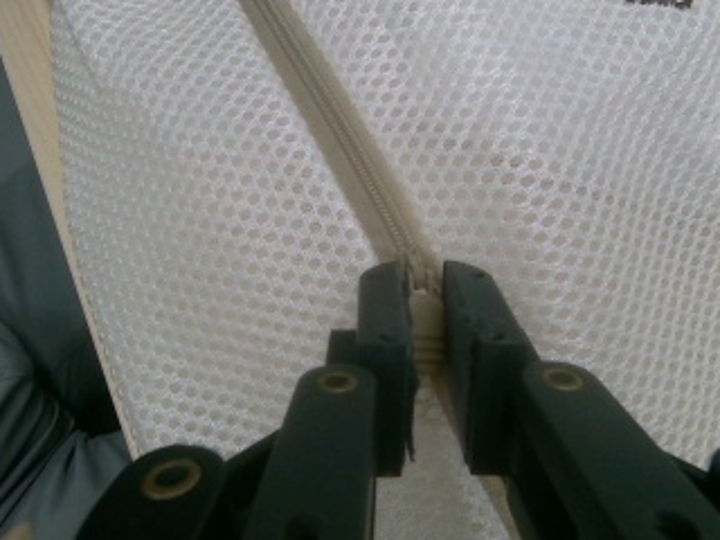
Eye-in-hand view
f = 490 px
### How far would I have to move to get from the zipper located at (352, 169) to point (194, 327) in a straight line? Answer in centimeters.
5.0 centimeters

### Does point (439, 300) appear deeper in the image than point (705, 313)? Yes or no?
no

### Which is the far one, point (84, 23) or point (194, 327)?
point (84, 23)

### Tell me: point (615, 138) or point (244, 403), which is nearer the camera?
point (244, 403)

### Where along the depth axis is the zipper located at (352, 169), counting from the camera? Answer in centimeters.
11.1 centimeters

### Find the depth of point (275, 185). Answer in centimeters.
11.0 centimeters

### what's the real distance point (84, 23) to point (615, 138)
Answer in centimeters.
15.0 centimeters

### Measure point (275, 185) to point (244, 403), straight line. Answer in centimeters.
4.8 centimeters

